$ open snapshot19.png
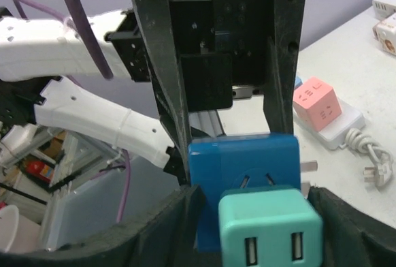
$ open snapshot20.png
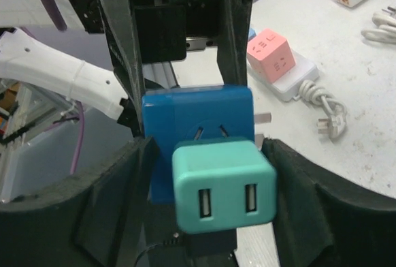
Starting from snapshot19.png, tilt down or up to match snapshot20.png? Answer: down
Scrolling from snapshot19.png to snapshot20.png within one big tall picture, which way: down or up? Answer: down
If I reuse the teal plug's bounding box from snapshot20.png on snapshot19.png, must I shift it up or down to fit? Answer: down
